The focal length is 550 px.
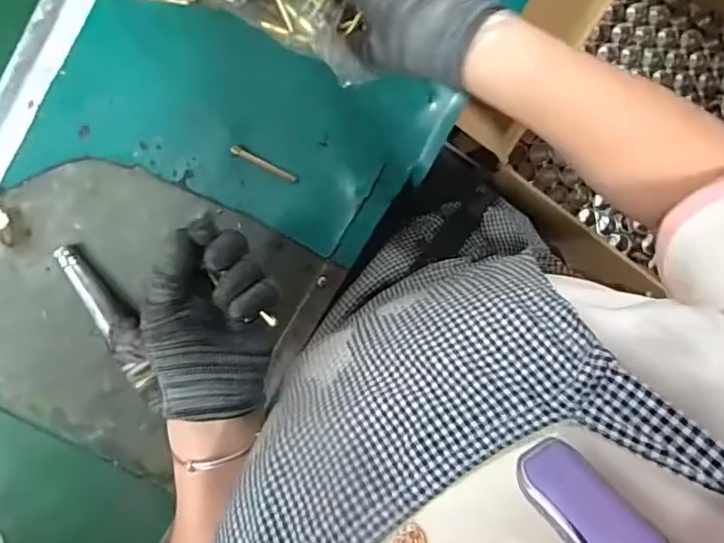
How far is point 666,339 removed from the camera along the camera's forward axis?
0.226 meters

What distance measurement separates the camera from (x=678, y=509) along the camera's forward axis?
0.607 ft

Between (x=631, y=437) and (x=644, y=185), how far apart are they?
0.715 feet

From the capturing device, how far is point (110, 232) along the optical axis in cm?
48.1

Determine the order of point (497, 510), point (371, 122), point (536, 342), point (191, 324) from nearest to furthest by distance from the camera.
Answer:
point (497, 510) < point (536, 342) < point (191, 324) < point (371, 122)

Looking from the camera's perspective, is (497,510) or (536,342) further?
(536,342)

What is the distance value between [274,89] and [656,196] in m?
0.301

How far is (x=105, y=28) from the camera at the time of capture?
447mm

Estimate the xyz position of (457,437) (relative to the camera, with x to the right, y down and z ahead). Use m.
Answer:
(0.042, 0.072, 0.239)

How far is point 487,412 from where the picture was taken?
237 mm

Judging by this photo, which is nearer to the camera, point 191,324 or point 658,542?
point 658,542

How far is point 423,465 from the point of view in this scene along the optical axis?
0.241 meters

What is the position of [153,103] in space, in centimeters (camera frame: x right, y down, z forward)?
(-17.0, -13.8, 46.0)

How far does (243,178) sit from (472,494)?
331 millimetres

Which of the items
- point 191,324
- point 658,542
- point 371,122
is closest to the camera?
point 658,542

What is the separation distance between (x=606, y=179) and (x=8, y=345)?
0.513 meters

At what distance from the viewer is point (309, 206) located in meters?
0.471

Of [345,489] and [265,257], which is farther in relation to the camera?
[265,257]

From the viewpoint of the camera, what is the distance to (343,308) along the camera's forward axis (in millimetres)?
487

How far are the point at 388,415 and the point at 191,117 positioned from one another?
0.317 m

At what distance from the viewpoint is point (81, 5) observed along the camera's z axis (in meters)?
0.450

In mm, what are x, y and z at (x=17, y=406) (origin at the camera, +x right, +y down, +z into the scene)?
(-305, 119, 515)

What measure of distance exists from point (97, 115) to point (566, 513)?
17.80 inches
